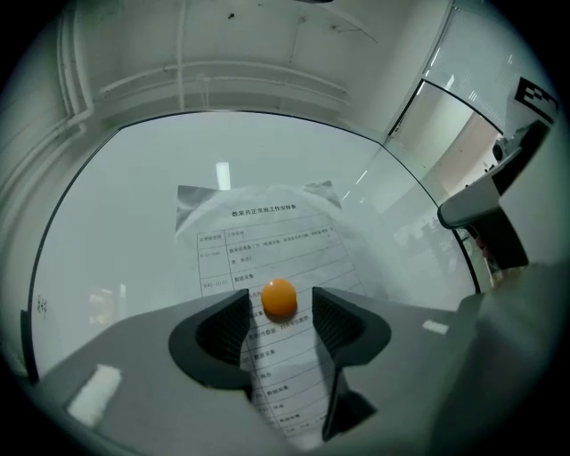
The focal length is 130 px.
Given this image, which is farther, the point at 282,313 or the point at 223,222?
the point at 223,222

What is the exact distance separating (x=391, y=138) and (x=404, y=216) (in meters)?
1.72

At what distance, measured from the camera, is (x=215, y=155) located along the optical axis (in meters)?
0.19

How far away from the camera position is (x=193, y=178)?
0.15m

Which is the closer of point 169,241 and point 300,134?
point 169,241

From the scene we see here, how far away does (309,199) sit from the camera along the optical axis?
7.24 inches

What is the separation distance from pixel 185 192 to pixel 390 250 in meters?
0.30

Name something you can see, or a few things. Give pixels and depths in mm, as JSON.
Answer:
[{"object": "magnet", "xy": [278, 300], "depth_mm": 101}]

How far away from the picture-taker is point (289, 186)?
0.615 ft

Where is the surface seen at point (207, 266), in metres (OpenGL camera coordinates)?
(-0.069, -0.036, -0.107)

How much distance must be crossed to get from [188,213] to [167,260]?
5.5cm

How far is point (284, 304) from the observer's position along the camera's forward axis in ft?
0.33

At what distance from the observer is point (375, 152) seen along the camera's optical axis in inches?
17.62

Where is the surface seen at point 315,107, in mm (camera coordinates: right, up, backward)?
(494, 1908, -1696)

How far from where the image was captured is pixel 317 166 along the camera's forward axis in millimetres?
239

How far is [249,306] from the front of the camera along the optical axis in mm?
100

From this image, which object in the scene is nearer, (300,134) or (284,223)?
(284,223)

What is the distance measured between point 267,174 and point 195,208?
11.1cm
